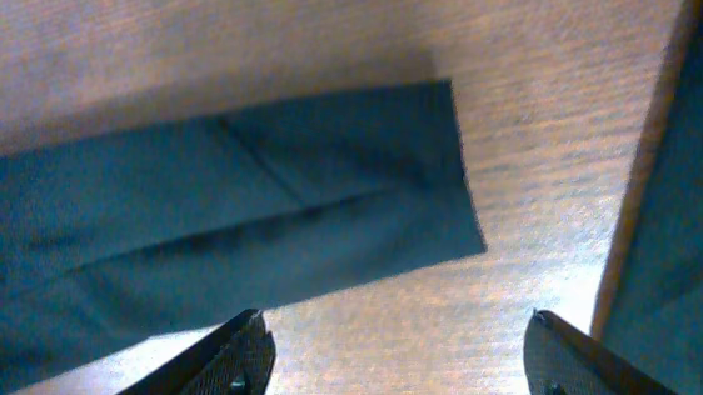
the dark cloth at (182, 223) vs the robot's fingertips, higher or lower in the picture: higher
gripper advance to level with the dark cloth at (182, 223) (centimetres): 8.3
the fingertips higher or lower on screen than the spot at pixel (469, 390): higher
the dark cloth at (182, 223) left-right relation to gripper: left
